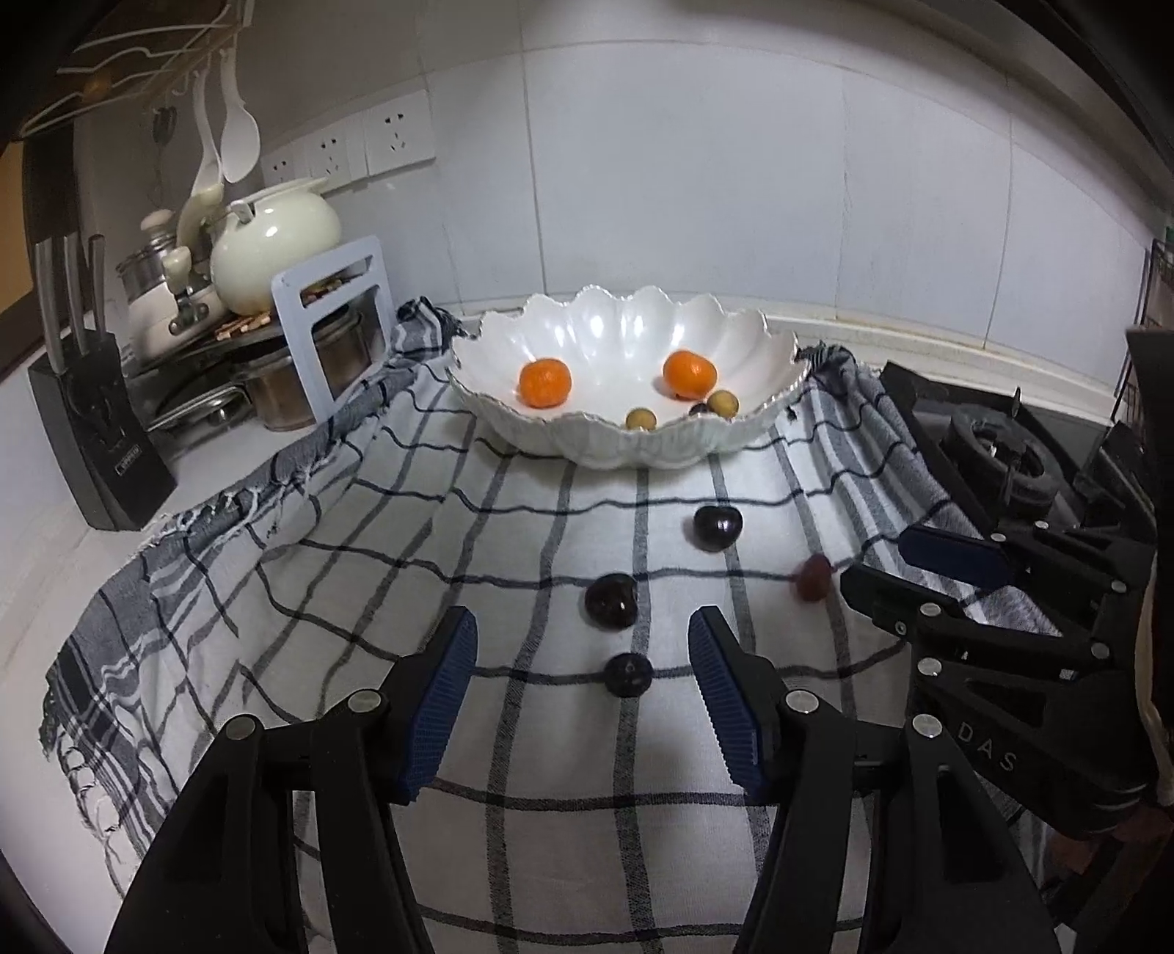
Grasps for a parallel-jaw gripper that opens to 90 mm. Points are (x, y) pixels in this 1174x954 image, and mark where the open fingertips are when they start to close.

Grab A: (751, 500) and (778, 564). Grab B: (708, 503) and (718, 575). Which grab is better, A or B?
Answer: B

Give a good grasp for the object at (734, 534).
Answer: [[655, 545], [774, 531]]

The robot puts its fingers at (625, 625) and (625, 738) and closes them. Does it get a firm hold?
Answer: No

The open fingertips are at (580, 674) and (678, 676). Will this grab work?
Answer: Yes

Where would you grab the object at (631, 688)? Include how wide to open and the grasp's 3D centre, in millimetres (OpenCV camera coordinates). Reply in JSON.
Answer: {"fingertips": [[581, 675], [677, 677]], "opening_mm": 44, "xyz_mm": [22, 82, 195]}

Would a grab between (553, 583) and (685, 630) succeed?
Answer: Yes

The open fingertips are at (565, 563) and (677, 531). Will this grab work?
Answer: No

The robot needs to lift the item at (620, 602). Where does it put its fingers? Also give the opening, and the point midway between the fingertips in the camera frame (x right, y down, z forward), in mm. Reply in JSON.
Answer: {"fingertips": [[564, 613], [657, 610]], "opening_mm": 47, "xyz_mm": [15, 57, 221]}

